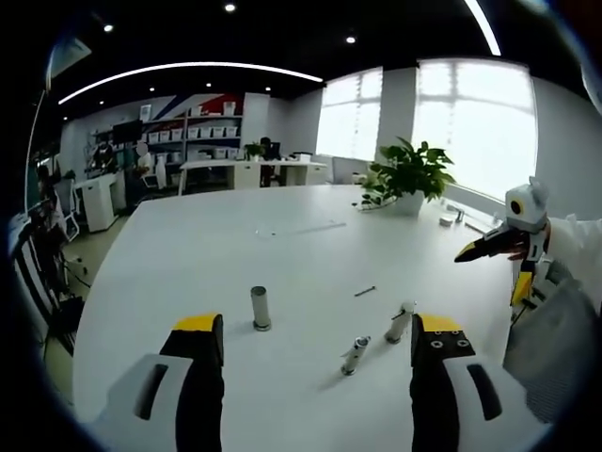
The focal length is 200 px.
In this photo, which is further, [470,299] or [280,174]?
[280,174]

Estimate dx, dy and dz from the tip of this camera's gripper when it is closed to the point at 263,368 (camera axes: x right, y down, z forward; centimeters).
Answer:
(-6.2, 10.2, 7.0)

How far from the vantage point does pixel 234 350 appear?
0.201 metres

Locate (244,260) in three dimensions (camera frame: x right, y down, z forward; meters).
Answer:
(-0.146, 0.063, 0.394)

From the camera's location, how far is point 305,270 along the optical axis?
387 millimetres

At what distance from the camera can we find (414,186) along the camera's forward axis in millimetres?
769

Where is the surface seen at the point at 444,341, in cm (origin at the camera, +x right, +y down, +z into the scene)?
(6.2, 5.2, 6.9)

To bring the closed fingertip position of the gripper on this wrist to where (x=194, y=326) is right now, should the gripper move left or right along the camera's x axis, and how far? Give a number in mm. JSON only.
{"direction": "left", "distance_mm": 66}

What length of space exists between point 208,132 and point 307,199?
4700mm

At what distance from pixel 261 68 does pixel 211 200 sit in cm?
363.0

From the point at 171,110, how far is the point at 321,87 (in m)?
3.960

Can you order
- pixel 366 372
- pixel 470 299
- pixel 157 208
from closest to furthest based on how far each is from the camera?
pixel 366 372 < pixel 470 299 < pixel 157 208

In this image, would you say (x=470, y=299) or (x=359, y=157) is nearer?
(x=470, y=299)

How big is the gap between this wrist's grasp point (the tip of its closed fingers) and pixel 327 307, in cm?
19.4

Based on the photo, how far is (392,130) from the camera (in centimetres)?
256.5

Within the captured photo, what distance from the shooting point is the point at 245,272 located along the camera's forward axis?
0.357 metres

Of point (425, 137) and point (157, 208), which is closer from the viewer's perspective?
point (157, 208)

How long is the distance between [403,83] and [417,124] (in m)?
0.738

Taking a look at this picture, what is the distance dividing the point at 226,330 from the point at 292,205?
0.619 m

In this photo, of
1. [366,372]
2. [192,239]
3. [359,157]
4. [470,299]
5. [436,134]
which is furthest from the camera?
[359,157]

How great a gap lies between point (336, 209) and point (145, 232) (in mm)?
706

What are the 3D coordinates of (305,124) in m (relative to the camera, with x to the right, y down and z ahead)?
(-0.227, -2.650, 4.523)

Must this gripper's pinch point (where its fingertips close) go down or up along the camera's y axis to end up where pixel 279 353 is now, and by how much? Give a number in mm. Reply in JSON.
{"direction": "down", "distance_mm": 93}

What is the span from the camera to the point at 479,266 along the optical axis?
0.449 meters

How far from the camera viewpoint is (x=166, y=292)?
262 millimetres

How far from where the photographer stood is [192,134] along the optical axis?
3.844 m

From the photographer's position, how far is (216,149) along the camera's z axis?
4369 millimetres
